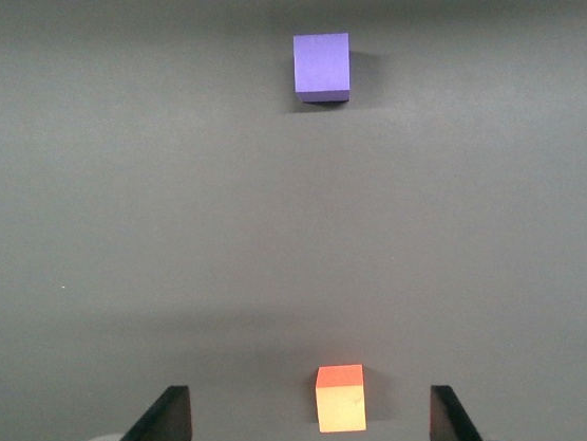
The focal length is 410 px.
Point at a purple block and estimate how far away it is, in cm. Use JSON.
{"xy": [320, 55], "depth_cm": 45.6}
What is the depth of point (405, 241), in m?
0.541
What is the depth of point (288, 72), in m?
0.511
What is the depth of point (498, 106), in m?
0.506
